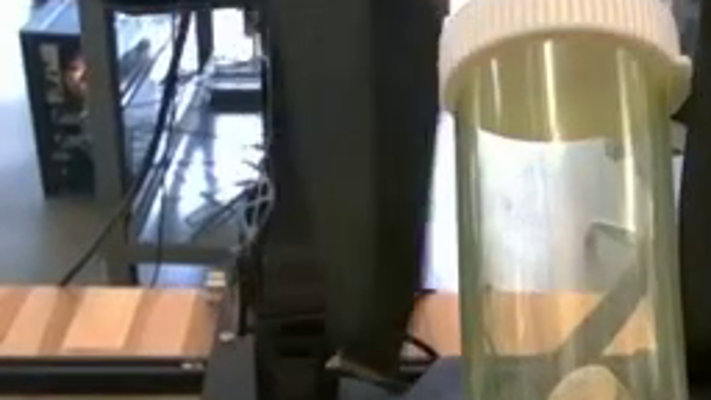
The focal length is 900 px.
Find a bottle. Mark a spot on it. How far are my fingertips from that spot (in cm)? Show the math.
Where the fingertips would meet: at (550, 399), depth ≈ 11.0 cm
Bottle: at (565, 70), depth ≈ 9.0 cm
Forward = object depth − fingertip depth = 9.0 − 11.0 = -2.0 cm
Right of the fingertips ≈ 0.0 cm
Down from the fingertips ≈ -3.6 cm
Total distance = √(forward² + right² + down²) = √((-2.0)² + 0.0² + (-3.6)²) = 4.1 cm
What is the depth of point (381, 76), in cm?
10.5
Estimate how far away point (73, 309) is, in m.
0.71
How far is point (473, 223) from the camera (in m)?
0.09
